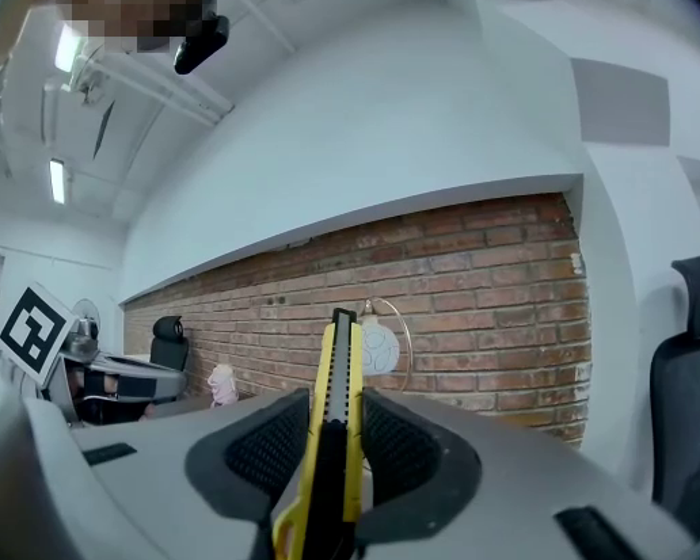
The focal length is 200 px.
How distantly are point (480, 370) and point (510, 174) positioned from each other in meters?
0.528

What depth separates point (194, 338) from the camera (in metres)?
1.116

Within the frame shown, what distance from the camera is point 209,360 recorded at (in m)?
1.006

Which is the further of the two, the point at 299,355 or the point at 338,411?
the point at 299,355

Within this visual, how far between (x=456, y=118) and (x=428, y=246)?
411mm

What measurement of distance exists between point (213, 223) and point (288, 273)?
56.1 centimetres

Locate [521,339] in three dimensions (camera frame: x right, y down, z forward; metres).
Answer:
(0.475, 0.158, 0.462)

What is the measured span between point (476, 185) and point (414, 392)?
0.605 metres

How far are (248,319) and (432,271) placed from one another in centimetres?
81.7

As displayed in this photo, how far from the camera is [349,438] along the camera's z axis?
93mm

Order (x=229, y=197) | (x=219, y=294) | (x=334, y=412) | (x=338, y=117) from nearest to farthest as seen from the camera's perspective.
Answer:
(x=334, y=412), (x=338, y=117), (x=229, y=197), (x=219, y=294)

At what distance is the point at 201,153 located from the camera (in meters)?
1.304

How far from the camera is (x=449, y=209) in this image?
605 millimetres

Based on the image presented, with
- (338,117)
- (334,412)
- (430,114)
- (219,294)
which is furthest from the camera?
(219,294)

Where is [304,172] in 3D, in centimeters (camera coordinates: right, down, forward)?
(-16.6, -40.2, 71.1)

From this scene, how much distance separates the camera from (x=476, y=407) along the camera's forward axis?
474 millimetres

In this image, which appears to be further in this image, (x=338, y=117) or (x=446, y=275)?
(x=338, y=117)

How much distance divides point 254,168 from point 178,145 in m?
1.951

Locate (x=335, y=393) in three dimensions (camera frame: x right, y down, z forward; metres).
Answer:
(-0.008, 0.064, 0.106)

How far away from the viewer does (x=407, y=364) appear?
58.1 centimetres

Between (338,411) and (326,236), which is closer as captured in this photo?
(338,411)

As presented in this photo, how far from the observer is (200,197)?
43.99 inches

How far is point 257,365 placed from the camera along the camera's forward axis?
835 millimetres
